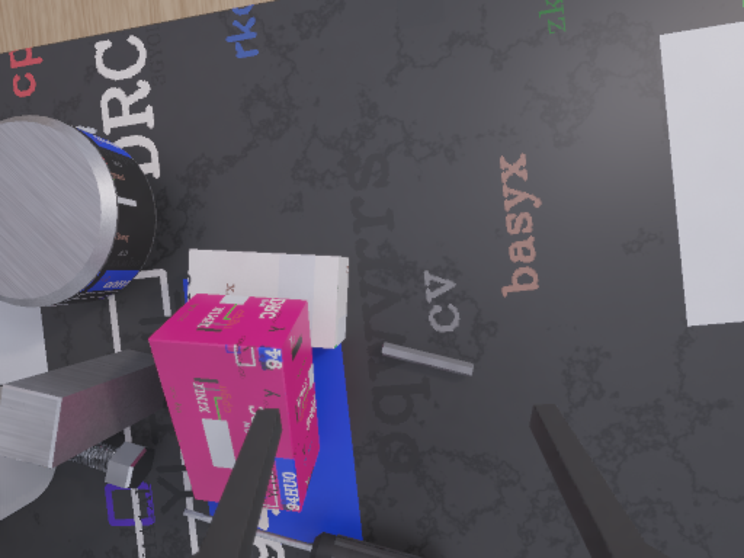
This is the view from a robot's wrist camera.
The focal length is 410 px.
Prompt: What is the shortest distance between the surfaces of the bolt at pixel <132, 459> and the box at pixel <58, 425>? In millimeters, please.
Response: 16 millimeters

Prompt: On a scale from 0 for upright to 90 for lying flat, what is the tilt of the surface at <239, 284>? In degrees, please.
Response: 90 degrees

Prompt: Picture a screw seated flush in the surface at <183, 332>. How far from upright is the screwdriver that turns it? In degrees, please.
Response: 65 degrees

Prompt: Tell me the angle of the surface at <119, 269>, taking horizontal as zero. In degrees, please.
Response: 90 degrees

